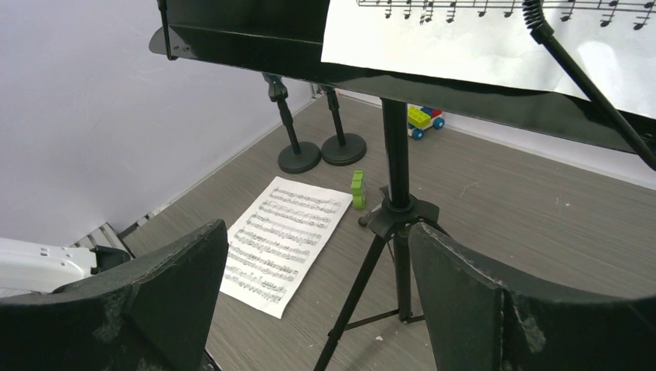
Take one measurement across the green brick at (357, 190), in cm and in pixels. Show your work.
Physical span ≈ 7.8 cm
Edge pixels: (356, 171), (359, 209)
Span in pixels = √((359 - 356)² + (209 - 171)²) = 38 px
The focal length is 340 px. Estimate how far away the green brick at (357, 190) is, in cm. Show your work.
Distance from the camera = focal length · physical span / span in pixels = 340 · 7.8 / 38 = 69.8 cm
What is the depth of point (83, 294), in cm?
6.7
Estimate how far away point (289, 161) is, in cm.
81.6
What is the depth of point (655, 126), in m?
0.108
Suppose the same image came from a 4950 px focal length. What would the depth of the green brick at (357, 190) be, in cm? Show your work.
Distance from the camera = focal length · physical span / span in pixels = 4950 · 7.8 / 38 = 1016.1 cm
